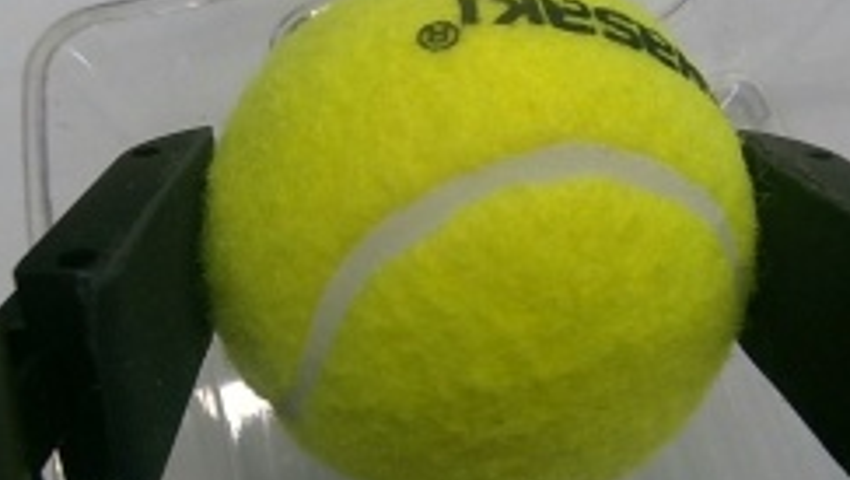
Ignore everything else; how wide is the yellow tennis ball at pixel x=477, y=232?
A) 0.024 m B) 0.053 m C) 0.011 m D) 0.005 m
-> B)
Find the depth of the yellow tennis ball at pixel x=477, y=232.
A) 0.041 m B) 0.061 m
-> B)
